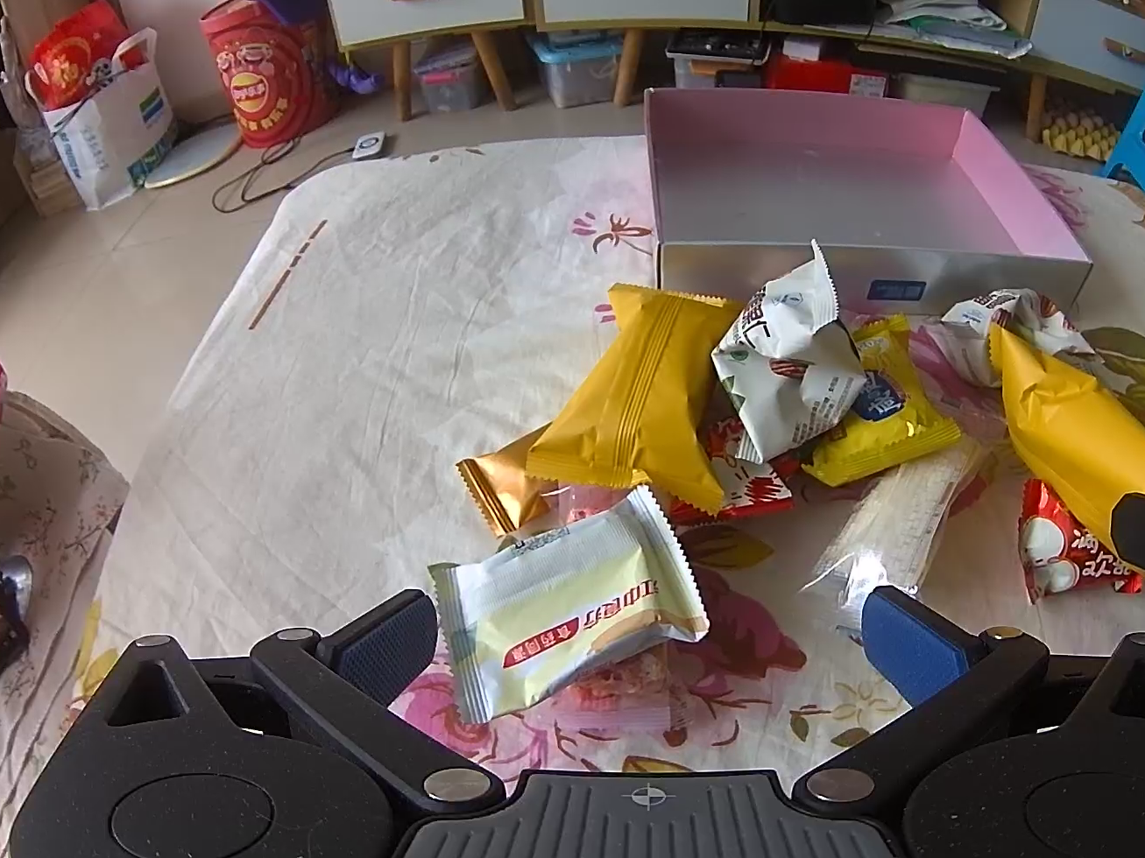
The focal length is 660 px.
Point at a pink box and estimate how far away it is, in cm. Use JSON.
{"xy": [921, 211], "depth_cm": 40.3}
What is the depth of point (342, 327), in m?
0.348
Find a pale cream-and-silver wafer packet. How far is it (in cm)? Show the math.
Position in the image: (575, 598)
Edges: (448, 648), (685, 558)
Size in the image = sqrt((685 - 448)^2 + (648 - 558)^2) = 254 px
Real size: about 8.7 cm
Distance = focal length * real size / size in the image = 660 * 8.7 / 254 = 22.6 cm
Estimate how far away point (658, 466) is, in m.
0.244
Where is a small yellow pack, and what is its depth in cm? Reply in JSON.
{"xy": [892, 425], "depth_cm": 25.0}
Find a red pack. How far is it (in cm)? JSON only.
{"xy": [1062, 559], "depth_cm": 22.5}
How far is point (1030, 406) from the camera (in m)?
0.230
